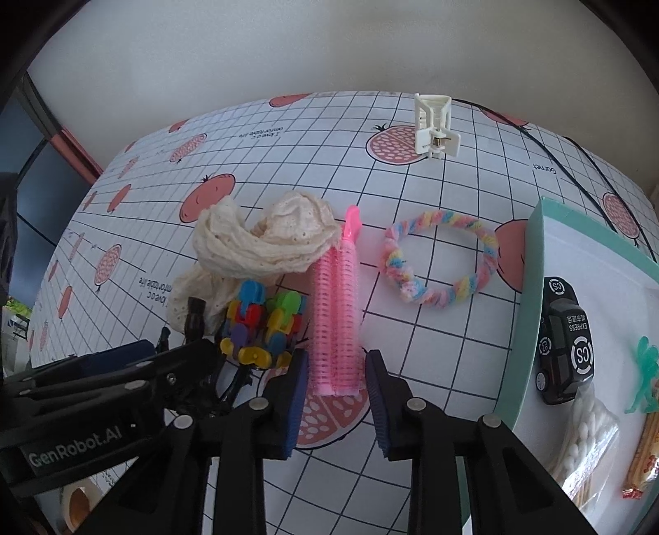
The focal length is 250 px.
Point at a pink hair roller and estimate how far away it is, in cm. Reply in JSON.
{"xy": [338, 313], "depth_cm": 12.1}
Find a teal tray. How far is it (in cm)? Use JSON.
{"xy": [531, 288], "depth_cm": 10.8}
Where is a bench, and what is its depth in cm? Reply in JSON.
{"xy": [433, 321], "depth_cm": 13.3}
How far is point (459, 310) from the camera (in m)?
0.132
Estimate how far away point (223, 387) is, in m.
0.142
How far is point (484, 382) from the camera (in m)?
0.113
